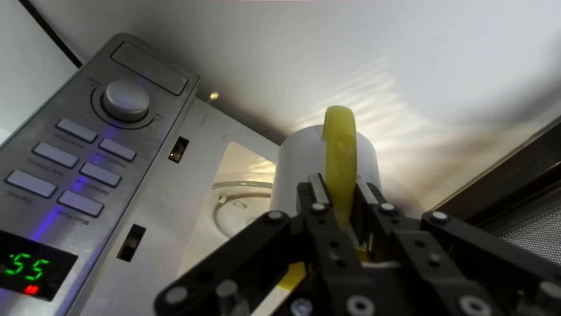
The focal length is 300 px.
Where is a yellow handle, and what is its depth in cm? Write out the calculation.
Position in the image: (339, 127)
Edges: (325, 166), (356, 165)
Apparent size = sqrt((356 - 325)**2 + (166 - 165)**2) = 31 px
True size ~ 1.6 cm
Distance = focal length * true size / apparent size = 300 * 1.6 / 31 = 15.5 cm
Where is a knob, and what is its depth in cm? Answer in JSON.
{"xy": [125, 95], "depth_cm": 22.0}
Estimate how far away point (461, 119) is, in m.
0.295
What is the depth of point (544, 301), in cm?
8.3
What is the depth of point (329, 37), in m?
0.253
